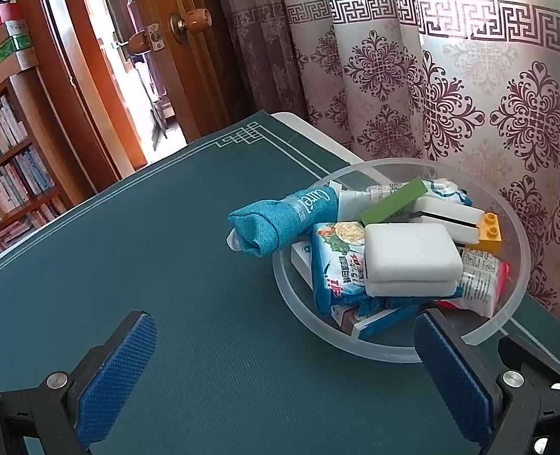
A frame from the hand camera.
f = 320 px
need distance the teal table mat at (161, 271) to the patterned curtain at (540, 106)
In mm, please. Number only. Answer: 491
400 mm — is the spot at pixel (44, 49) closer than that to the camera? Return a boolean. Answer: false
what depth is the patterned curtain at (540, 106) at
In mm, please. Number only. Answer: 261
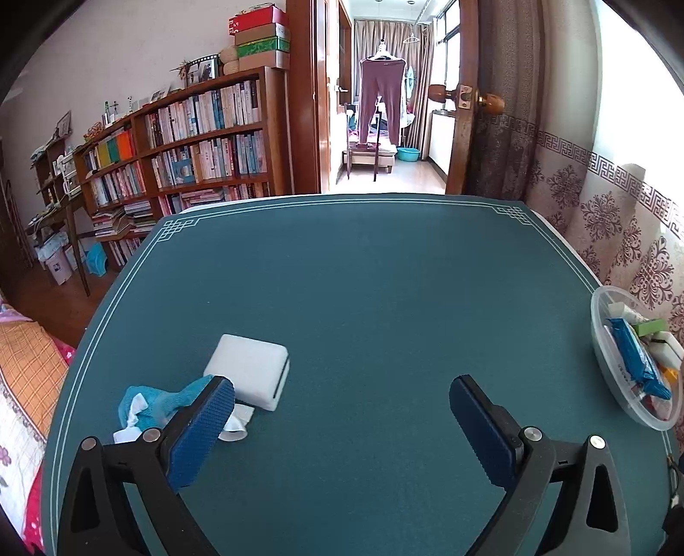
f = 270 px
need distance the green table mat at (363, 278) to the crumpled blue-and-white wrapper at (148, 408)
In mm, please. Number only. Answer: 246
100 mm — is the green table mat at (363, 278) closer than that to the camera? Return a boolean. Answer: false
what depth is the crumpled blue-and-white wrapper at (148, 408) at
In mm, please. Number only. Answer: 139
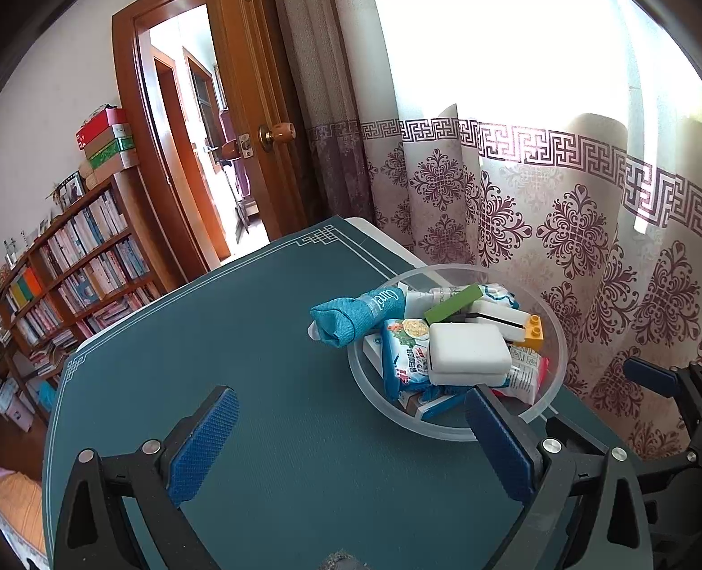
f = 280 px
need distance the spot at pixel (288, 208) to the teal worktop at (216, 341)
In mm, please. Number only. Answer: 453
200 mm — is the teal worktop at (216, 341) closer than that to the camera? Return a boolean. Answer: false
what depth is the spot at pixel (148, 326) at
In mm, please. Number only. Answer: 418
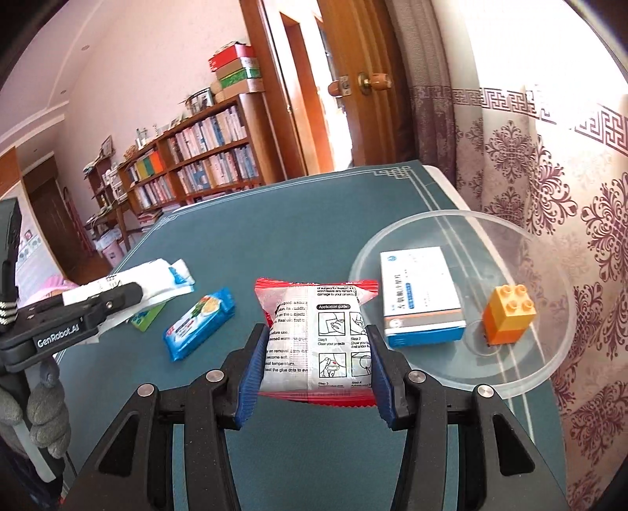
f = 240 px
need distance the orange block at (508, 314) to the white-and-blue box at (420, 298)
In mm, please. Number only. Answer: 76
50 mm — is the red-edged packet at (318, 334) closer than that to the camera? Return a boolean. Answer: false
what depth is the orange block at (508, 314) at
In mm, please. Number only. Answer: 132
